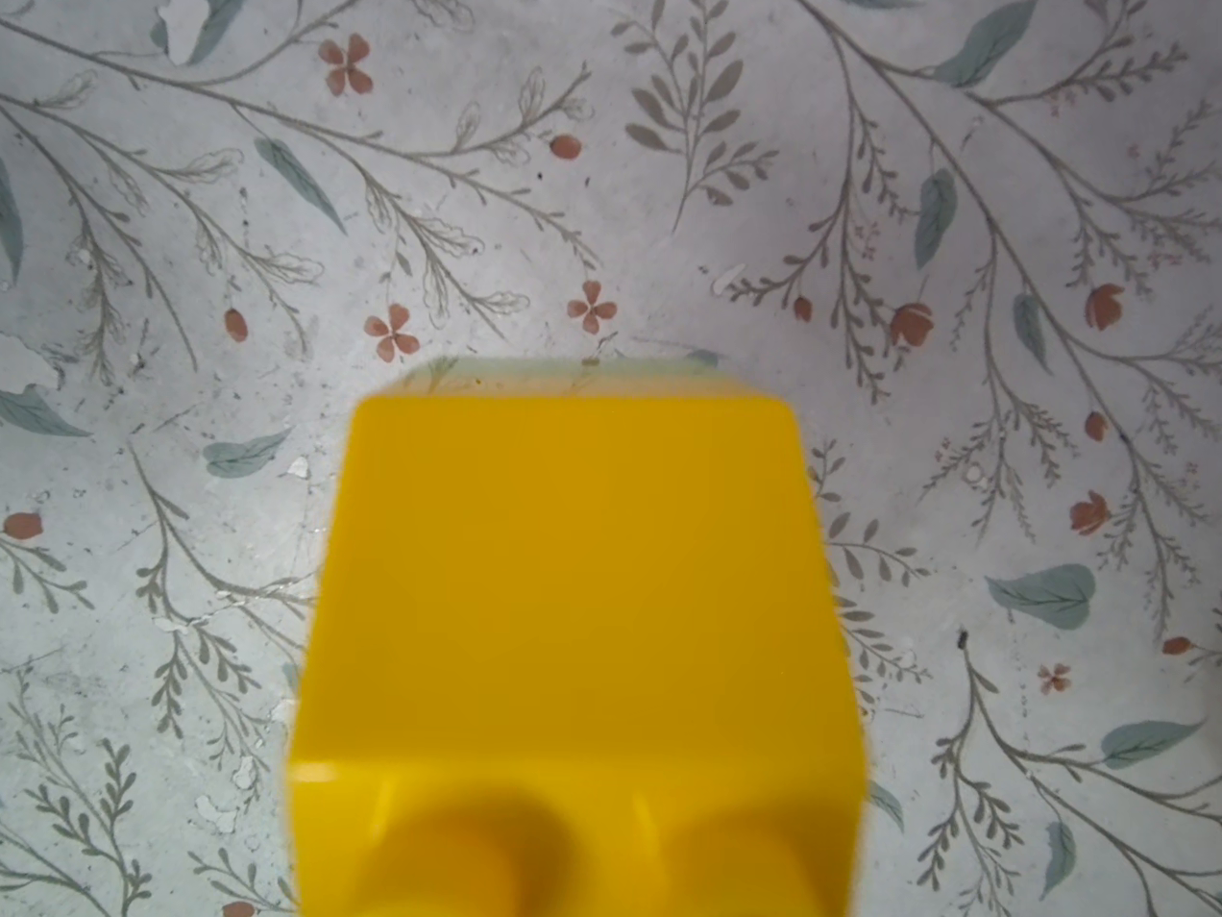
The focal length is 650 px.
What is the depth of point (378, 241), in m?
0.172
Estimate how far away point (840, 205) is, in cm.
17.2
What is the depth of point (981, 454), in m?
0.186
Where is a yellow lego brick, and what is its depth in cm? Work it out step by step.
Position in the image: (670, 837)
Edge pixels: (302, 704), (855, 704)
Apparent size = 855 - 302 = 553 px
True size: about 5.1 cm
Depth = focal length * true size / apparent size = 650 * 5.1 / 553 = 6.0 cm
